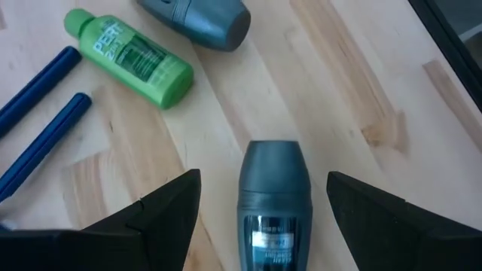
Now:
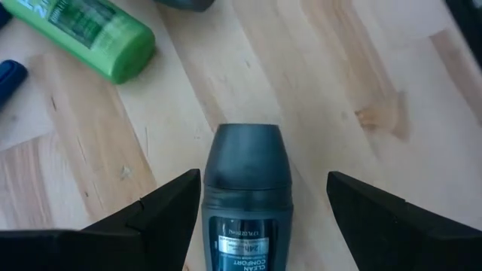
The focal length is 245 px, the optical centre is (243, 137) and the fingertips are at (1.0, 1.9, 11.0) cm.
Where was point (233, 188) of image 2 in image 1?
[262, 192]
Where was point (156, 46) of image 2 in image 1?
[194, 79]
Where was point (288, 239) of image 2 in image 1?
[309, 235]
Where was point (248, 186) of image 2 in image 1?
[273, 190]
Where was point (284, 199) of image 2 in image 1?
[304, 201]
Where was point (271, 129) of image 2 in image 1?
[292, 144]
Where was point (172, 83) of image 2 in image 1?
[206, 108]
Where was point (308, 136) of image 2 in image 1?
[323, 150]
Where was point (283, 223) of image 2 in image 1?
[304, 221]
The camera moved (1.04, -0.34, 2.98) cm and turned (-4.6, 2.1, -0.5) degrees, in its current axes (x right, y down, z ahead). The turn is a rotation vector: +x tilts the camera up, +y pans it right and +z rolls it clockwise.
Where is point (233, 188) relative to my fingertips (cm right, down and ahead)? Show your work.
Match in image 1: (262, 192)
Lens distortion: small
Without the rotation = (262, 192) rotated by (4.6, -2.1, 0.5) degrees = (252, 172)
Shift in x = 252 − 233 = 19 px
Pixels from centre = 252 − 243 = 9 px
Depth = (focal length × move right − pixels from centre × move ahead) / shift = (245 × 1.04 − 9 × 2.98) / 19 = (254.8 − 26.82) / 19 = 227.98 / 19 = 12.0 cm
Right of the camera = (x − centre x) × depth / focal length = (233 − 243) × 12.0 / 245 = -0.5 cm
Down from the camera = (y − centre y) × depth / focal length = (188 − 137) × 12.0 / 245 = 2.5 cm
Offset = (right, down, depth) − fingertips = (-0.5, 2.5, 12.0) − (1.0, 1.9, 11.0) = (-1.5, 0.6, 1.0) cm
Between the fingers? maybe
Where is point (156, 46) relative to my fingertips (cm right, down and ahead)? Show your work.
Match in image 1: (194, 79)
Lens distortion: small
Without the rotation = (194, 79) rotated by (4.6, -2.1, 0.5) degrees = (184, 57)
Shift in x = 184 − 156 = 28 px
Pixels from centre = 184 − 243 = -59 px
Depth = (focal length × move right − pixels from centre × move ahead) / shift = (245 × 1.04 − (-59) × 2.98) / 28 = (254.8 − (-175.82)) / 28 = 430.62 / 28 = 15.4 cm
Right of the camera = (x − centre x) × depth / focal length = (156 − 243) × 15.4 / 245 = -5.5 cm
Down from the camera = (y − centre y) × depth / focal length = (46 − 137) × 15.4 / 245 = -5.7 cm
Offset = (right, down, depth) − fingertips = (-5.5, -5.7, 15.4) − (1.0, 1.9, 11.0) = (-6.5, -7.6, 4.4) cm
Between the fingers? no
